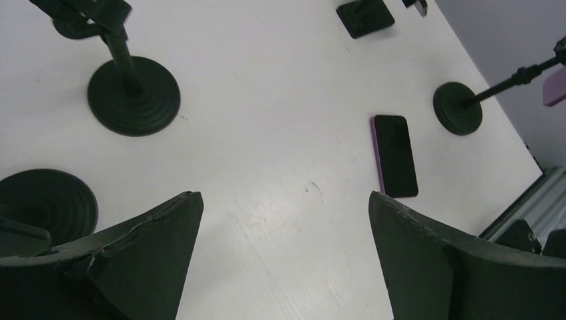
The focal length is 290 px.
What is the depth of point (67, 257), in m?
0.07
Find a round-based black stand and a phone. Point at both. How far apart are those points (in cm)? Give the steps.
Round-based black stand: pixel (50, 198), depth ~ 32.7 cm
Phone: pixel (392, 141), depth ~ 50.0 cm
Gap in the image plane ~ 45.9 cm
Depth gap = 50.0 - 32.7 = 17.3 cm
Straight-line distance = sqrt(gap in the image plane**2 + depth gap**2) = sqrt(45.9**2 + 17.3**2) = 49.1 cm
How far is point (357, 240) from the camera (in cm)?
44.6
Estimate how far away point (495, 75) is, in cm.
67.9
